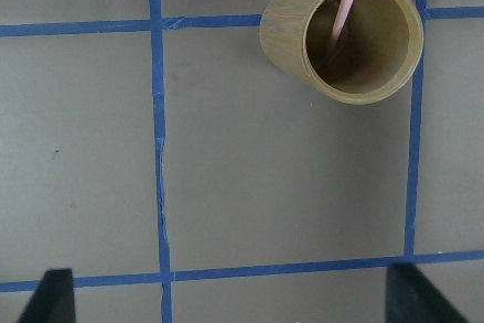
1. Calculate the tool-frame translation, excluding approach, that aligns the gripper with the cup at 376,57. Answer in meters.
right: 0.13 meters, up: 0.06 meters
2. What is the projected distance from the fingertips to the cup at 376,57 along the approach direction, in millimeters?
232 millimeters
